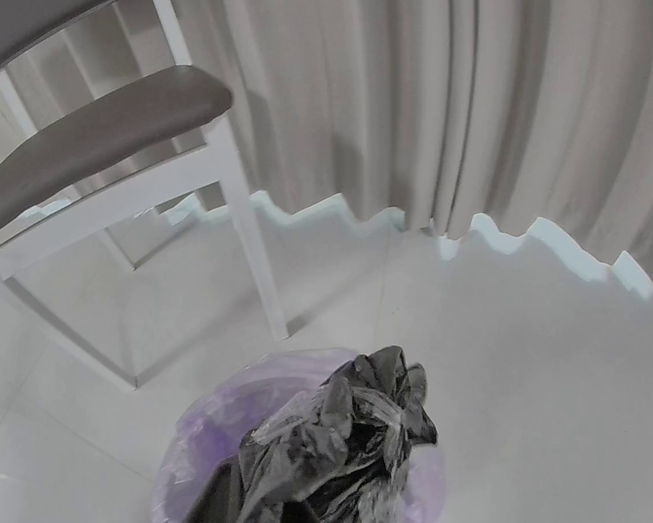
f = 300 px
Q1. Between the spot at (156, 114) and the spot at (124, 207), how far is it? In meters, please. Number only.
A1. 0.11

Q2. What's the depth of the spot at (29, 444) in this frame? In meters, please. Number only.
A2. 0.36

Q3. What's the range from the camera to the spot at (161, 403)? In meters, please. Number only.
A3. 0.46

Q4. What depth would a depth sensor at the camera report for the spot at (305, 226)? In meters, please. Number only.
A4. 0.78

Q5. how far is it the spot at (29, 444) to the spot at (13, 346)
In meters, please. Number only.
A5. 0.37

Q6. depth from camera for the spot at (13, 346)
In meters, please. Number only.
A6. 0.54

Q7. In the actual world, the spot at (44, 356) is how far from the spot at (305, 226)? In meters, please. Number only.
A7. 0.79

